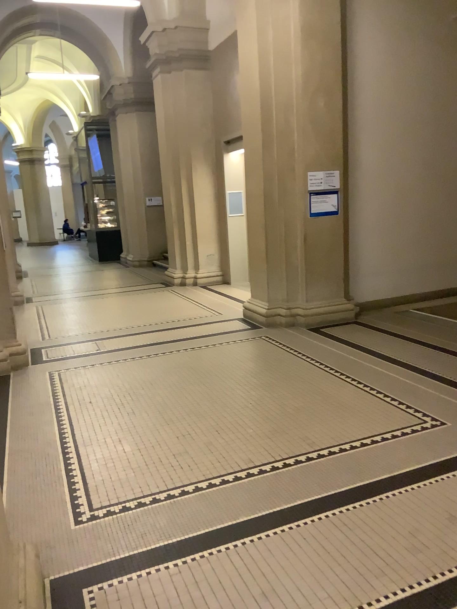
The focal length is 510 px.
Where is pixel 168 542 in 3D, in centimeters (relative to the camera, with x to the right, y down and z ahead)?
(-27, 111, 229)

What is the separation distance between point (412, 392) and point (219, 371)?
5.47ft

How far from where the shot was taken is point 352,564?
210 centimetres

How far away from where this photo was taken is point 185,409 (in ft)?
12.5

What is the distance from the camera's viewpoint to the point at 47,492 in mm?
2725

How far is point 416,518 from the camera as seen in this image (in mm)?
2375

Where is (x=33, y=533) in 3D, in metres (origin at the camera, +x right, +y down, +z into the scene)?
(-0.92, 1.11, 2.39)

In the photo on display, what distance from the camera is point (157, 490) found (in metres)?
2.71

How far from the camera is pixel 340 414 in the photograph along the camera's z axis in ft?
11.7

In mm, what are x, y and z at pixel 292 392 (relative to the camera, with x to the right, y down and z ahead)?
(519, 753, 4020)

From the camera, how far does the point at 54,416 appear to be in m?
3.76

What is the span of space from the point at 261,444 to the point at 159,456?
2.10 feet

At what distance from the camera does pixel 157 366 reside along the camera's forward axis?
4840 mm

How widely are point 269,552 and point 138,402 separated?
2009mm

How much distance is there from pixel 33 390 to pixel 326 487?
2777mm

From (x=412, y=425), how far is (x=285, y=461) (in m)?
0.94

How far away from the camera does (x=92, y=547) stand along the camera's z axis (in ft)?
7.49
